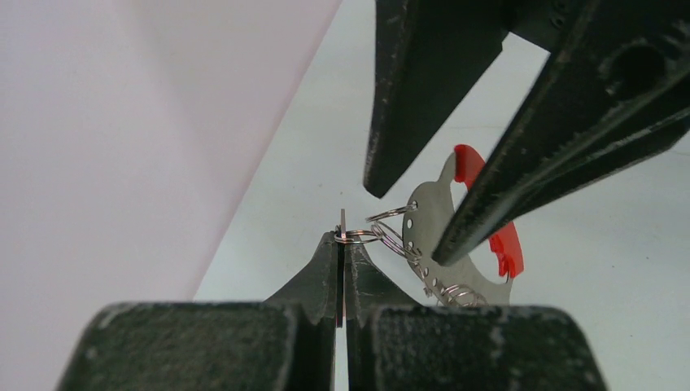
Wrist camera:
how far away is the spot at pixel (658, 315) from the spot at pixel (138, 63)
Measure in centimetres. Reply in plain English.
I get 68.5 cm.
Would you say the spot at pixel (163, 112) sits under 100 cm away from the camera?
Yes.
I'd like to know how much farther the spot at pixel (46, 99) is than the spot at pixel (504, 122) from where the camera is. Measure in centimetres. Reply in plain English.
About 6.6 cm.
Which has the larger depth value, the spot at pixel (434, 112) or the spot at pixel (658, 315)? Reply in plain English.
The spot at pixel (658, 315).
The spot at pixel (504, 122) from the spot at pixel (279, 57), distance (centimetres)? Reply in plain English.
Close to 44.9 cm.
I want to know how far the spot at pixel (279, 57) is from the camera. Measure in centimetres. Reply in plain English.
I'd say 67.3 cm.
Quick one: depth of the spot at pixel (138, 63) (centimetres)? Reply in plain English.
I'd say 52.9 cm.
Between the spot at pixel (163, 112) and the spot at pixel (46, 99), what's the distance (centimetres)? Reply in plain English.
14.6 cm or so.
